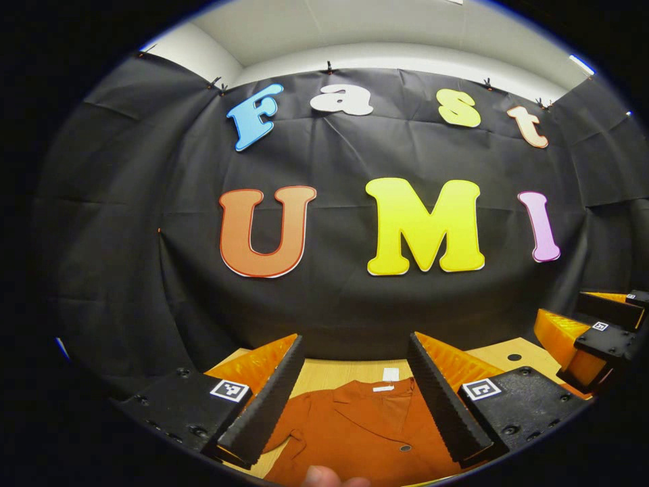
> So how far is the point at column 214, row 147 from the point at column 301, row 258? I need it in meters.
0.513m
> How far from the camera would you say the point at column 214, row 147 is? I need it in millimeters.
587mm
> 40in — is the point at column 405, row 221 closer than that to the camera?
yes
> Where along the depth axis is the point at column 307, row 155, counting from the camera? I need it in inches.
21.7in
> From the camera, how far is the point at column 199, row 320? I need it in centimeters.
59.9cm
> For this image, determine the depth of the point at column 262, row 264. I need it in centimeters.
55.0cm
